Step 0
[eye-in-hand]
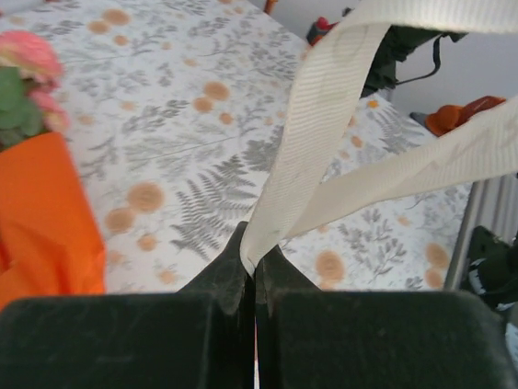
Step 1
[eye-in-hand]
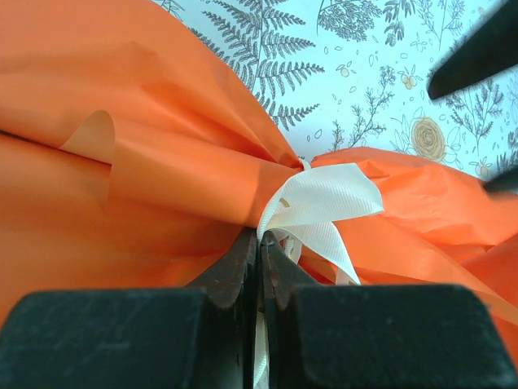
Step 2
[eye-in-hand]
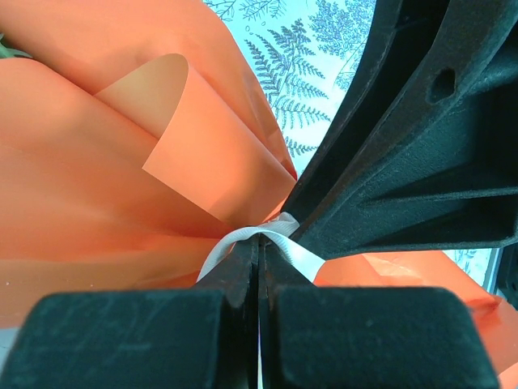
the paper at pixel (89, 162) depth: 4.8 in
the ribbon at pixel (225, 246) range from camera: 4.9 in
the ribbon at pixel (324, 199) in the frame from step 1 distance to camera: 4.8 in
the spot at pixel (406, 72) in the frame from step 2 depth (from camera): 4.4 in
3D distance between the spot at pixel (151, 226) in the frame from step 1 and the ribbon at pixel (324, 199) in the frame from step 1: 2.7 in
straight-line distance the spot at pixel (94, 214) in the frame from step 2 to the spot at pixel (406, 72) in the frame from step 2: 5.1 in
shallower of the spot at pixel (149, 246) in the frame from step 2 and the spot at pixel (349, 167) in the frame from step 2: the spot at pixel (349, 167) in the frame from step 2
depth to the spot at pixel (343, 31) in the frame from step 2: 11.4 in
